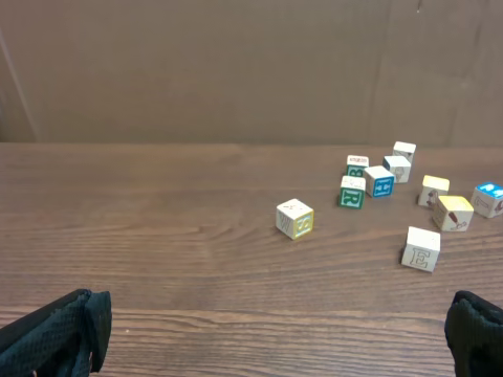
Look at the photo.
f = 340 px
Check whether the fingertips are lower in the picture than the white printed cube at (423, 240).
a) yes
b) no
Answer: a
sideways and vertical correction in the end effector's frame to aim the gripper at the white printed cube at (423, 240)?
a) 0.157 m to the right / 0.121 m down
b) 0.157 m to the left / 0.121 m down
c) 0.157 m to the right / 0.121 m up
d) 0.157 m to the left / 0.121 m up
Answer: a
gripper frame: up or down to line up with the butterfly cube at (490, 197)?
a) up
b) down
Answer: b
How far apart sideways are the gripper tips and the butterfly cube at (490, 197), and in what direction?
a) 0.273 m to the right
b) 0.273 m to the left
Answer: a
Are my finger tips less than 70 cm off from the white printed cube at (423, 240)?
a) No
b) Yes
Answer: b
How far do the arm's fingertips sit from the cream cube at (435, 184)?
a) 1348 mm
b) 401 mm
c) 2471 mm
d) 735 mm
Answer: b
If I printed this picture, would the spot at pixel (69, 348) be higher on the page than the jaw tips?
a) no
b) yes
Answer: a
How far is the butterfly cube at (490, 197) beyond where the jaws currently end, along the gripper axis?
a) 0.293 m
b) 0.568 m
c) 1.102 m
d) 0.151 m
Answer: a
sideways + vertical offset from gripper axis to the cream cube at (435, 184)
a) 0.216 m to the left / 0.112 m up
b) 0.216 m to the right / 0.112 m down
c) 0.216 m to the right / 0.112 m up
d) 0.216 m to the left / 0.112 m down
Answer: b
